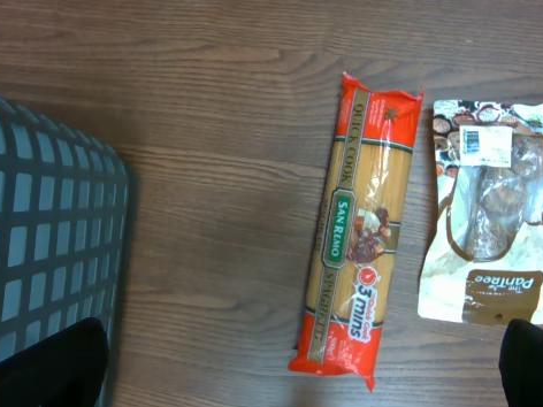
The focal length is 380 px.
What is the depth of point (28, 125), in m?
0.249
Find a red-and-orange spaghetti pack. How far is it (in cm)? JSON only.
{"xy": [359, 224], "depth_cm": 36.8}
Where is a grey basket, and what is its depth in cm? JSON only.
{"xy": [32, 184], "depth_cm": 24.7}
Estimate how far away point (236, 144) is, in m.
0.419
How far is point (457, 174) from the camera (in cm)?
36.7
